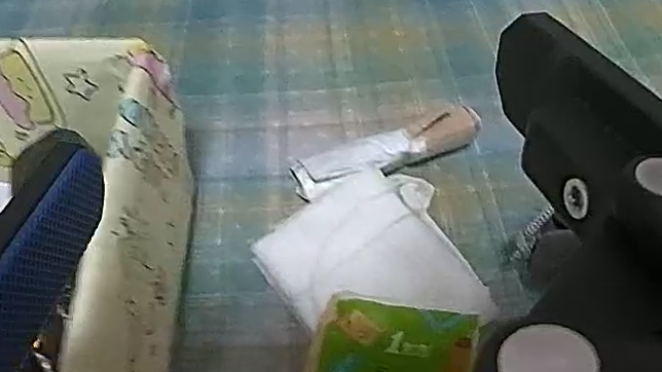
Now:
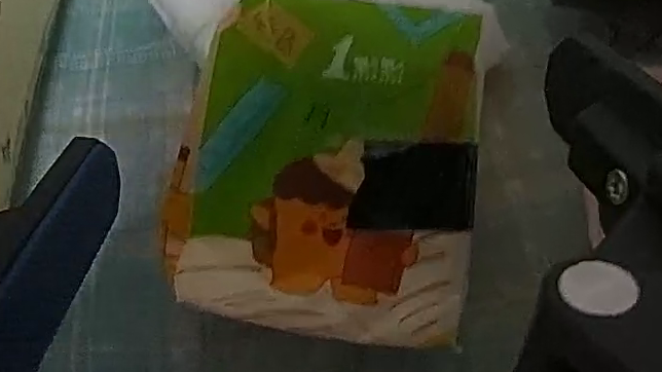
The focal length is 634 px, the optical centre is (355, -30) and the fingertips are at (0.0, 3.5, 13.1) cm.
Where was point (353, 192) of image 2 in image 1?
out of view
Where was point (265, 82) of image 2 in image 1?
[352, 355]
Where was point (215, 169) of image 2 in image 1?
out of view
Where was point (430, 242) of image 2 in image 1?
out of view
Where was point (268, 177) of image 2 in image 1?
out of view
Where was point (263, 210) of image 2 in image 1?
out of view
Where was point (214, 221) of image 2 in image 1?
out of view
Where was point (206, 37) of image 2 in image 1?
[305, 308]
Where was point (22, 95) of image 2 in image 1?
[174, 330]
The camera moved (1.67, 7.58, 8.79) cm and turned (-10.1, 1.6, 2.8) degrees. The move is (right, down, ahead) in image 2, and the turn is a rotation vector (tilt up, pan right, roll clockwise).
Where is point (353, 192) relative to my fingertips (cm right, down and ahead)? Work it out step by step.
In image 1: out of view, so can't triangulate
Depth ≈ 11.7 cm
Right of the camera ≈ 0.0 cm
Down from the camera ≈ 4.3 cm
From the fingertips = (right, down, depth) - fingertips = (0.0, 4.3, 11.7) - (0.0, 3.5, 13.1) = (0.0, 0.8, -1.4) cm
Would the fingertips close on that exact spot? yes
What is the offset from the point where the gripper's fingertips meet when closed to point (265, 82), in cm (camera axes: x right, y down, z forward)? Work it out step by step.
In image 1: (352, 355)
Lens distortion: too large to triangulate
Depth ≈ 12.4 cm
Right of the camera = (x - centre x) × depth / focal length = (265 - 355) × 12.4 / 634 = -1.8 cm
Down from the camera = (y - centre y) × depth / focal length = (82 - (-30)) × 12.4 / 634 = 2.2 cm
From the fingertips = (right, down, depth) - fingertips = (-1.8, 2.2, 12.4) - (0.0, 3.5, 13.1) = (-1.8, -1.3, -0.7) cm
Would the fingertips close on that exact spot? maybe
